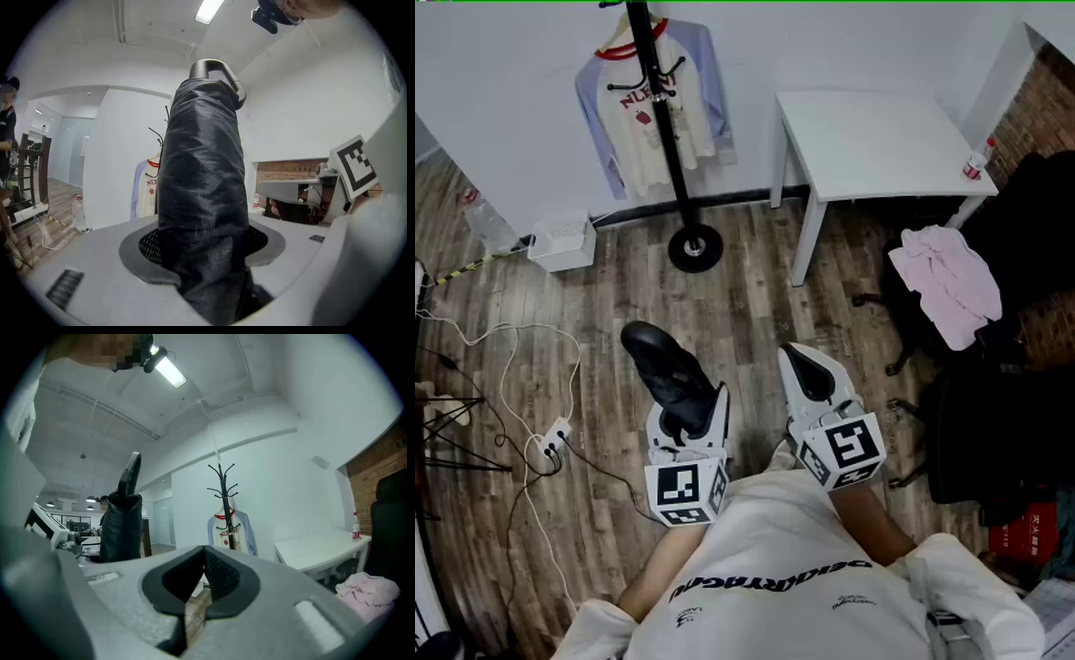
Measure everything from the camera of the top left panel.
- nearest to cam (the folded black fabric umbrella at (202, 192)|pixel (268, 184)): the folded black fabric umbrella at (202, 192)
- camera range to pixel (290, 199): 0.097 m
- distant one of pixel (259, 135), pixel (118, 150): pixel (259, 135)
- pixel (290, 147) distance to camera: 1.110 m
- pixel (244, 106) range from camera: 1.885 m
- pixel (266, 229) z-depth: 0.058 m
